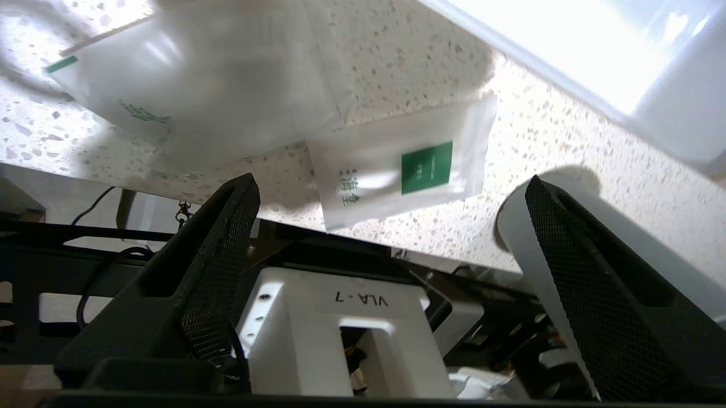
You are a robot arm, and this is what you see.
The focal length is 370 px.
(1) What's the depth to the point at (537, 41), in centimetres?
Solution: 29.0 centimetres
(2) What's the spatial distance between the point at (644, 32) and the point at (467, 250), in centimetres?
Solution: 25.2 centimetres
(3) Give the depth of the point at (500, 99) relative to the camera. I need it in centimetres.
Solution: 18.9 centimetres
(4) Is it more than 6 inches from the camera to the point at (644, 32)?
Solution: yes
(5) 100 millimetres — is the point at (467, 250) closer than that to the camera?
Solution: no
